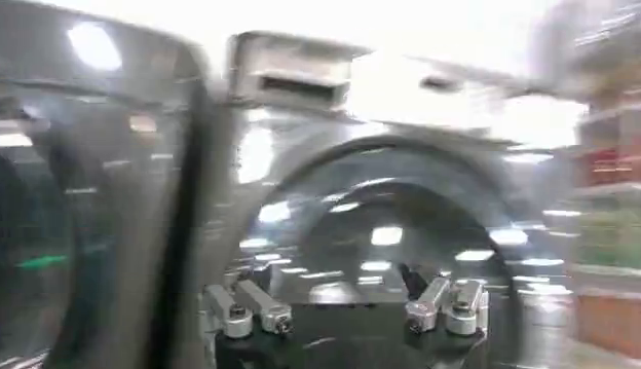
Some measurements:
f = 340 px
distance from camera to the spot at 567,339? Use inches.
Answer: 21.8
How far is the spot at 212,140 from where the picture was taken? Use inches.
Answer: 22.3
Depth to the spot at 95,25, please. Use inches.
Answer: 21.8
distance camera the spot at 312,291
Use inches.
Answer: 21.7
